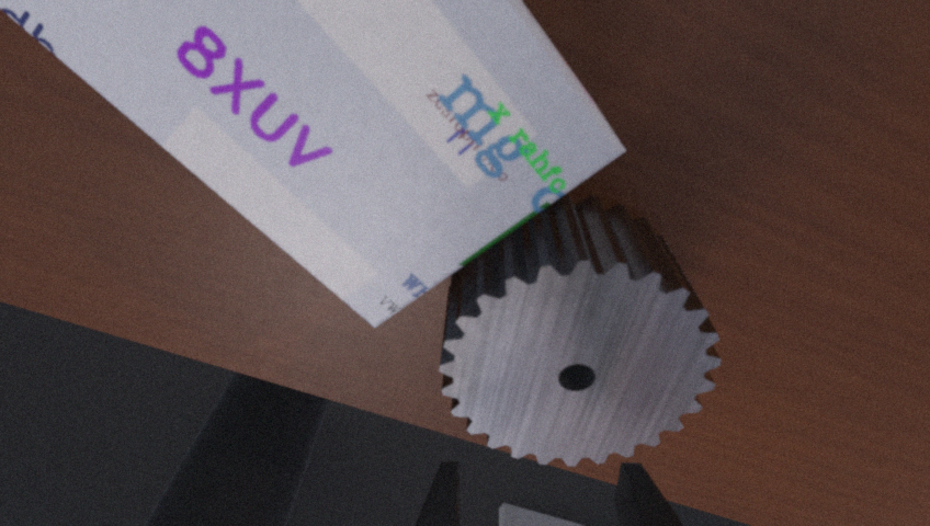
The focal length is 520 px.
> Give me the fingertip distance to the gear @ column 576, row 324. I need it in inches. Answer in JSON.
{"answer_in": 1.1}
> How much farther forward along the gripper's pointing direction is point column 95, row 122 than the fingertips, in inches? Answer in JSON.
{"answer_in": 1.2}
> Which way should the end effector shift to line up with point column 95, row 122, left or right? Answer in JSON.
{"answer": "left"}
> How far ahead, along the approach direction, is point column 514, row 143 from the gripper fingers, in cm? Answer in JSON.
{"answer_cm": 0.6}
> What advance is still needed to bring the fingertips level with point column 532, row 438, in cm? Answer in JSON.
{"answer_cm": 1.0}
